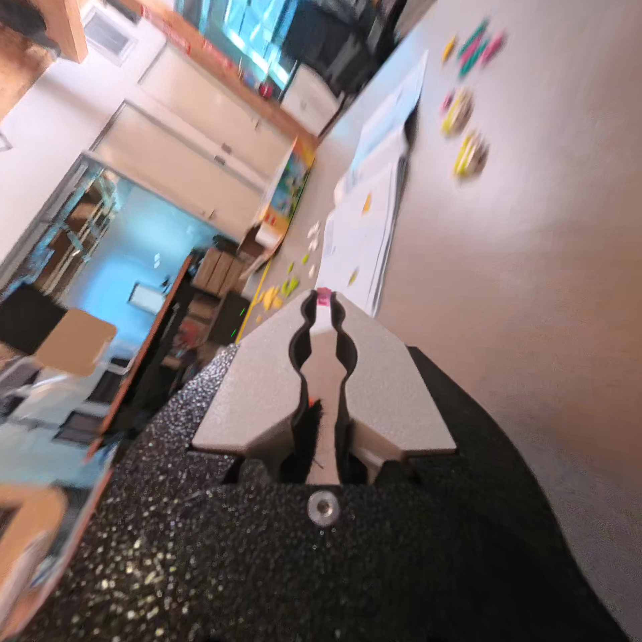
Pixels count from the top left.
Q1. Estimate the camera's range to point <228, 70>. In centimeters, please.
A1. The camera is 290.4 centimeters from point <228, 70>.

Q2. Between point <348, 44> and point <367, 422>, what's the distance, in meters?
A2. Best guess: 2.298 meters.

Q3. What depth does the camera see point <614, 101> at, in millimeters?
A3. Point <614, 101> sits about 140 millimeters away.

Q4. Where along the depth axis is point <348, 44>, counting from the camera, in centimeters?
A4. It's about 162.0 centimeters away.

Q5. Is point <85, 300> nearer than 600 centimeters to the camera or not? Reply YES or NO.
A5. YES

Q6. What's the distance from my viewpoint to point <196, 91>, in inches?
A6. 160.4 inches.

